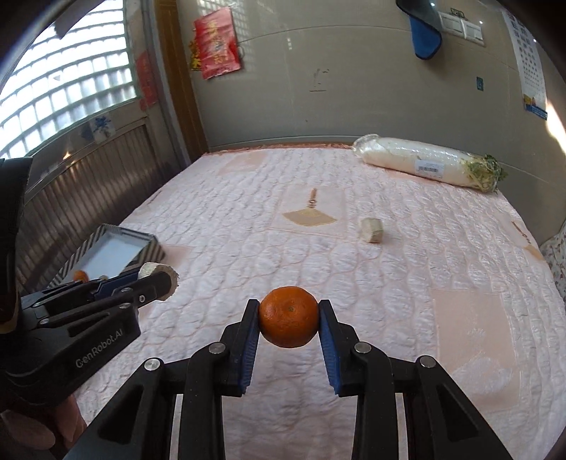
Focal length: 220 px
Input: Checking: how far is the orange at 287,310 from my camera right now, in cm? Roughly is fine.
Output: ~10 centimetres
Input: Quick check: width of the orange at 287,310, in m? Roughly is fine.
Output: ~0.03 metres
